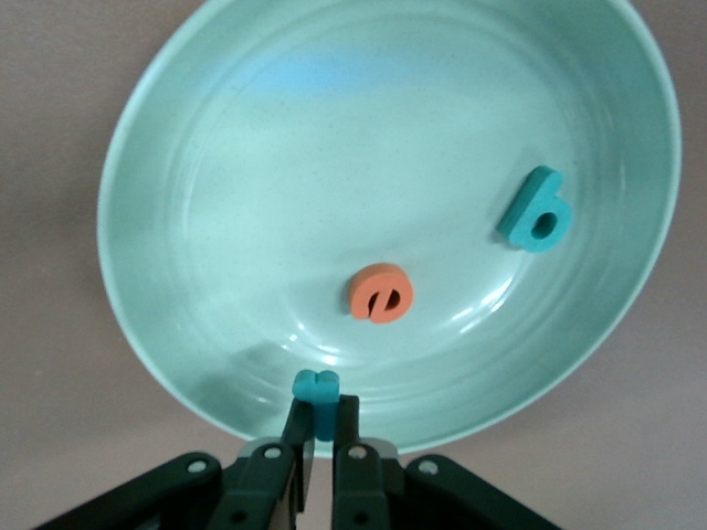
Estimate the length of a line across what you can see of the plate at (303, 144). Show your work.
Physical size ≈ 19.1 cm
Edge pixels: (98, 225), (667, 225)
Apparent size = 667 - 98 = 569 px
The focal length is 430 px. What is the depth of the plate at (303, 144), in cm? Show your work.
Distance from the camera = focal length * physical size / apparent size = 430 * 19.1 / 569 = 14.4 cm
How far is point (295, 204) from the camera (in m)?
0.152
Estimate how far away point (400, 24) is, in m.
0.127
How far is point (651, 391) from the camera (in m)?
0.254
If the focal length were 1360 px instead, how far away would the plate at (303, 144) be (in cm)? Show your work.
Distance from the camera = focal length * physical size / apparent size = 1360 * 19.1 / 569 = 45.7 cm
